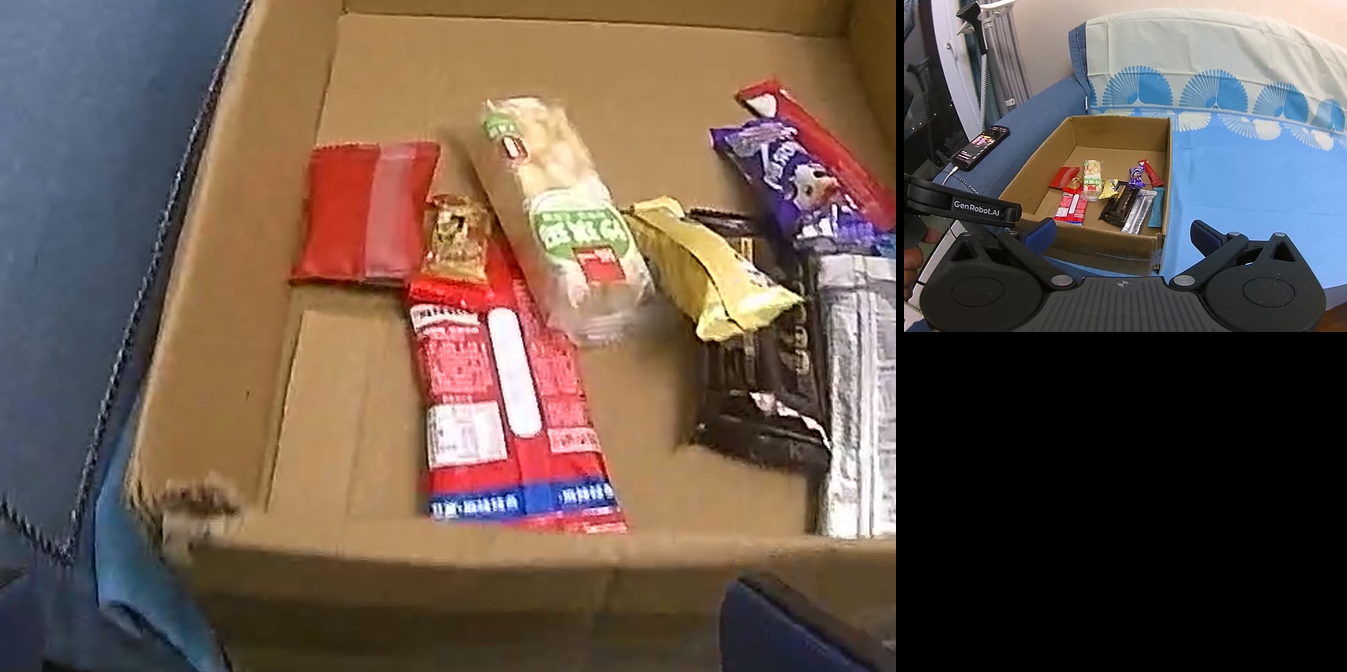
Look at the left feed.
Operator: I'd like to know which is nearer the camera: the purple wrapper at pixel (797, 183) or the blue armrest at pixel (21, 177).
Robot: blue armrest
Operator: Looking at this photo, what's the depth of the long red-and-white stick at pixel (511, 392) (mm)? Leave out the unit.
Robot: 371
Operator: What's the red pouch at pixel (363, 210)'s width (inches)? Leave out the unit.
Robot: 2.0
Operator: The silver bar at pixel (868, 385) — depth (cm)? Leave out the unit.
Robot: 35.8
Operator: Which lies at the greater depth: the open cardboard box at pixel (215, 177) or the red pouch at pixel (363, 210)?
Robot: red pouch
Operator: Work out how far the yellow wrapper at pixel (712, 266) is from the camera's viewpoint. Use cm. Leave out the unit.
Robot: 35.0
